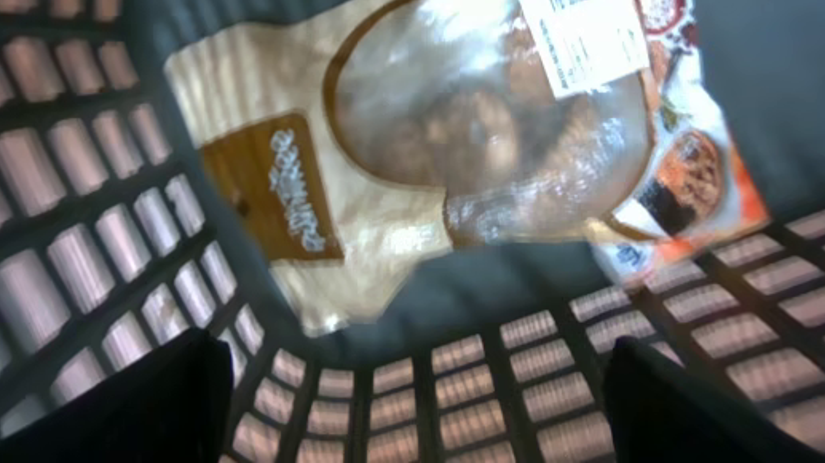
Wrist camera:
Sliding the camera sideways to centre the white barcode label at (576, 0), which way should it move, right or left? right
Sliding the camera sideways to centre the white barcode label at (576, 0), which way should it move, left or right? right
